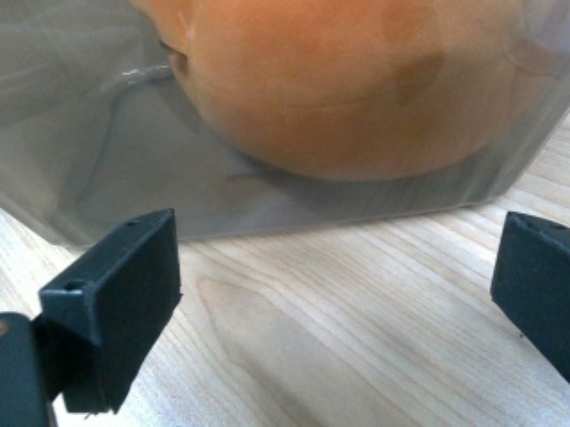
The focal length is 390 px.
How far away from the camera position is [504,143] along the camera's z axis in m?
0.12

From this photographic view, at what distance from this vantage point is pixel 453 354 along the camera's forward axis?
0.12 m

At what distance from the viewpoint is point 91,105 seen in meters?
0.08

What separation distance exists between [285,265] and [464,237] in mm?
67

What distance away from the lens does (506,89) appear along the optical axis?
9.8cm

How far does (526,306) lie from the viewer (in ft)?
0.26

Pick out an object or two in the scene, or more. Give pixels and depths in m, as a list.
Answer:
- box wall [81, 152]: 0.093 m
- plush toy [339, 88]: 0.091 m

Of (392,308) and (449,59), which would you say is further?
(392,308)

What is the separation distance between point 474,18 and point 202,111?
0.207 ft

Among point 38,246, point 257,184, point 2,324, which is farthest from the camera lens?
point 38,246

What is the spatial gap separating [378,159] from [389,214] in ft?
0.13

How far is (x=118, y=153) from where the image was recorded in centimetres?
9.5

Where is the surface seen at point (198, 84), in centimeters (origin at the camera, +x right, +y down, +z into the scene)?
(-1.8, -2.7, 8.2)

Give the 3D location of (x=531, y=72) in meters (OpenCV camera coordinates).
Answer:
(0.062, -0.036, 0.095)

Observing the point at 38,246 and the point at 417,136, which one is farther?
the point at 38,246

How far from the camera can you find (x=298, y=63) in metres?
0.09

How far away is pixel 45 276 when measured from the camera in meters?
0.15

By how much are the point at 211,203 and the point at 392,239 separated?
0.07 meters
